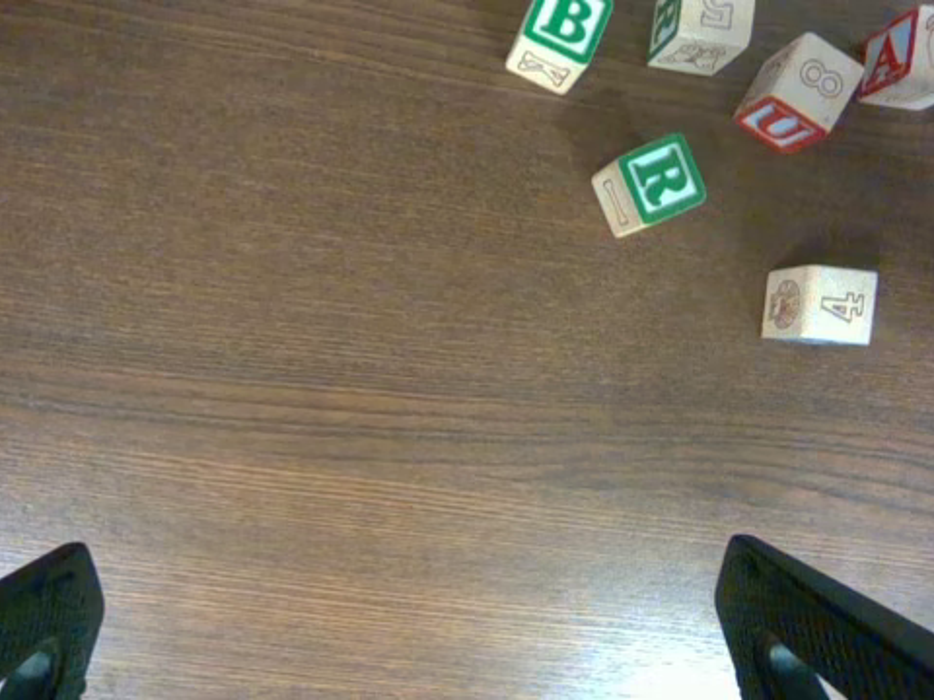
Q: lateral offset of the green-faced block at column 660, row 174 from the end effector's fingertips. No need to be exact. Say it as you would aloud.
Answer:
Right by ten centimetres.
Needed: the hand-frame displacement taking the fingertips to the top block at column 925, row 55. No need to be exact. Say it as you would aloud.
Answer:
Right by twenty-one centimetres / up by seven centimetres / forward by twenty-two centimetres.
How far into the scene is the green-faced block at column 660, row 174, counting from the camera? No need to be exact. Say it as you would aloud.
Answer:
Twenty-five centimetres.
Using the camera on the wrist, should the hand be nudged up or down to point right at the green-faced block at column 660, row 174?
Answer:
Up.
